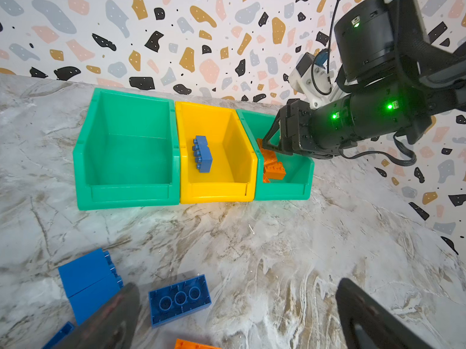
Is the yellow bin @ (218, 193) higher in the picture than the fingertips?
Yes.
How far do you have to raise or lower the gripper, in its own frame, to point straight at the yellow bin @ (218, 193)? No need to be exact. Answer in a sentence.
Go 7 centimetres down.
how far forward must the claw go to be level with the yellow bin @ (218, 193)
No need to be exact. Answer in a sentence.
The yellow bin @ (218, 193) is 20 centimetres ahead.
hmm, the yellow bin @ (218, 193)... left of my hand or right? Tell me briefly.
Confirmed: left.
